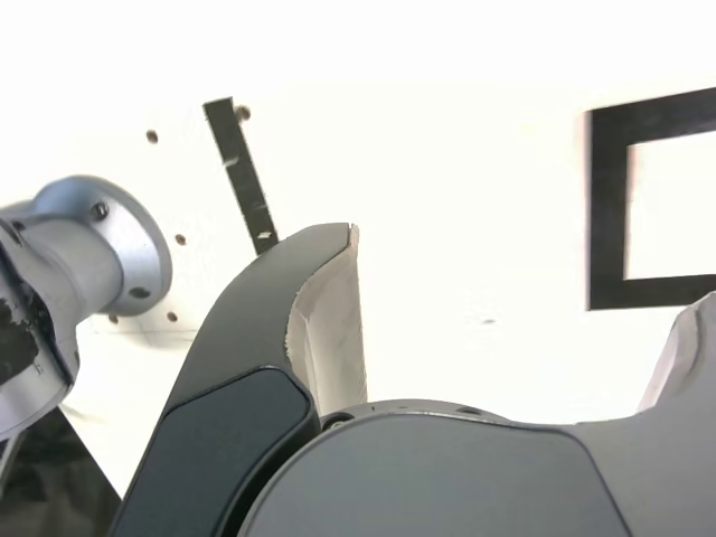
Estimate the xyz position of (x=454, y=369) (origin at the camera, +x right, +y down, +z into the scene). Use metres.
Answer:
(0.065, 0.065, 0.283)

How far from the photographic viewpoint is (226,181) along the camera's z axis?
261 mm

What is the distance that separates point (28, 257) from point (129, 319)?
0.114m

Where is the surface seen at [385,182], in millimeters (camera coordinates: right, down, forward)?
(17, -46, 236)

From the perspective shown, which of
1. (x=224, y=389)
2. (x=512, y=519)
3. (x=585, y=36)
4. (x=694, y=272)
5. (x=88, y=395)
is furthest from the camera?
(x=88, y=395)

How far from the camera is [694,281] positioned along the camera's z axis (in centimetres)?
21.8

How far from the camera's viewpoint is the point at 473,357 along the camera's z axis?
0.274 m

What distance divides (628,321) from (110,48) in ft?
1.060

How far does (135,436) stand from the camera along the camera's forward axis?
1.382 ft

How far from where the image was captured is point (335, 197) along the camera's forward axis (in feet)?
0.812

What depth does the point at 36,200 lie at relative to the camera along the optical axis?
296mm

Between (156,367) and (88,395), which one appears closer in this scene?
(156,367)

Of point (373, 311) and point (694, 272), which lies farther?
point (373, 311)

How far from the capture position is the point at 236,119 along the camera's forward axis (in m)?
0.241

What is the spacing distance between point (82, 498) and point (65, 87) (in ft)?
1.739

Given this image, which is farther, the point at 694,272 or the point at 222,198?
the point at 222,198

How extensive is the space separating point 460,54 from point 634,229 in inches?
4.74

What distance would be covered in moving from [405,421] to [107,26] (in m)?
0.271

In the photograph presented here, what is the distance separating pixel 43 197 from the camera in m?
0.291

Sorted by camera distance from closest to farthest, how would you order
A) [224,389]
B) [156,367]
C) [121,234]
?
[224,389]
[121,234]
[156,367]

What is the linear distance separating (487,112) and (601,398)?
0.611 ft

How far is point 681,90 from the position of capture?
7.19 inches

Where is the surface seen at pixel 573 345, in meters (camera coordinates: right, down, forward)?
(0.127, 0.044, 0.252)
